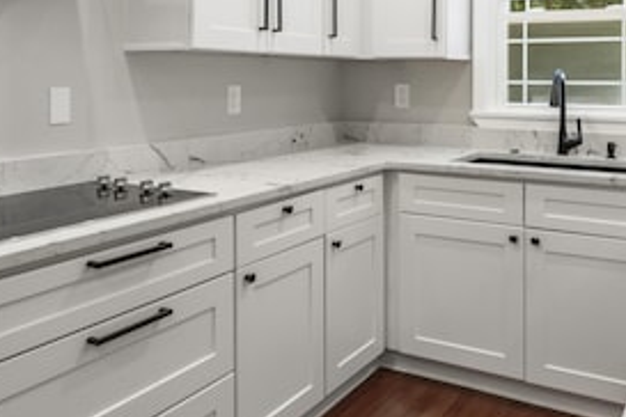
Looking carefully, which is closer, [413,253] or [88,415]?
[88,415]

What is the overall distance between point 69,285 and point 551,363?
1.77 m

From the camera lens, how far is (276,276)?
229 centimetres

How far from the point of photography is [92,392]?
174 cm

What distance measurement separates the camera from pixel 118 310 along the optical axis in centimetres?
177

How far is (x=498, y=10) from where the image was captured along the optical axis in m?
3.29

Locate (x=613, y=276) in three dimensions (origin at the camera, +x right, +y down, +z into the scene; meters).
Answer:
(1.08, 0.24, 2.42)

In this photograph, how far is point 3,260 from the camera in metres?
1.49

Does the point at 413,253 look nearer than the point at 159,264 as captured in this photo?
No

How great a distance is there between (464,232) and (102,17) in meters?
1.53

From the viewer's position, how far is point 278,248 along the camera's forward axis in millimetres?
2289

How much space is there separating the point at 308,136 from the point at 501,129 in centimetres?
93

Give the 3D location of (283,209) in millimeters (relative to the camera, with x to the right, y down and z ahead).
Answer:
(-84, -2, 2296)

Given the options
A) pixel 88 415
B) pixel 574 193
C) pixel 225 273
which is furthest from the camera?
pixel 574 193

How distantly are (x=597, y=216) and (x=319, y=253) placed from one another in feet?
3.30

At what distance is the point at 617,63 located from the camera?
3.00 metres

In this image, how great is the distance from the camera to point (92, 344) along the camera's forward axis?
1.71 meters

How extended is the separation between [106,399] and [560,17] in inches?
99.3

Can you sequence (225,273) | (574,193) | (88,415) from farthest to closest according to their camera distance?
(574,193), (225,273), (88,415)

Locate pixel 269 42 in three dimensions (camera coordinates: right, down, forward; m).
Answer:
(-0.16, -0.64, 2.69)

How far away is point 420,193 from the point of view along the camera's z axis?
2828mm

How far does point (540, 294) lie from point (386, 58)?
134cm
